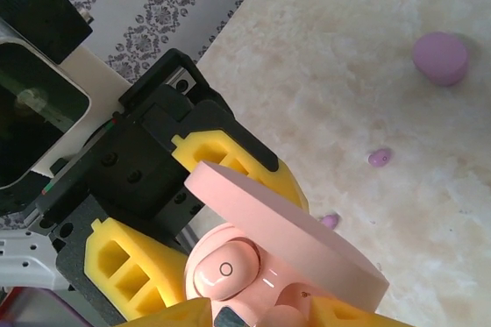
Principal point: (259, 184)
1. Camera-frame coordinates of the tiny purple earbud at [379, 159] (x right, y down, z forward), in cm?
(12.7, -2.7, 36.5)
